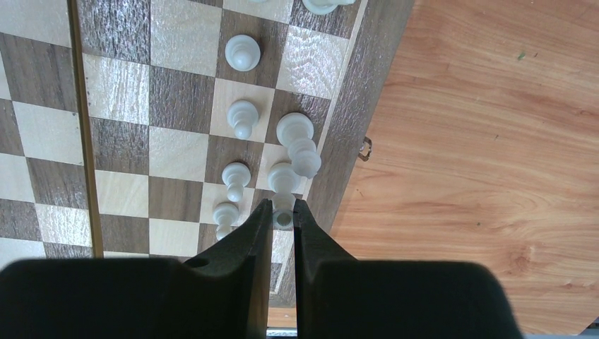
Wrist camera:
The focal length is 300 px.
### Need depth of the spot at pixel 266,32 from the camera. Give it in inches. Leave out the unit.
5.5

### Which of the spot at pixel 173,30 and the spot at pixel 395,172 is at the greater distance from the camera?
spot at pixel 395,172

### Now determine: the spot at pixel 535,22 or the spot at pixel 228,268, which is farther from the camera?
spot at pixel 535,22

